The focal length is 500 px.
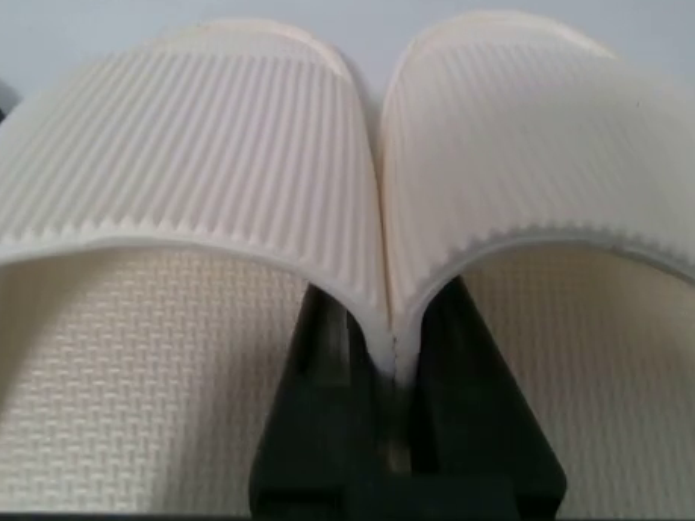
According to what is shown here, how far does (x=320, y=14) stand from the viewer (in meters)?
0.205

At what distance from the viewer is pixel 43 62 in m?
0.189

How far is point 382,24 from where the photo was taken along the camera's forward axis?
20.1cm

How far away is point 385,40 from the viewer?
0.648 feet

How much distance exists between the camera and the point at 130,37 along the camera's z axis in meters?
0.200

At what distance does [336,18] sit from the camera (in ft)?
0.668
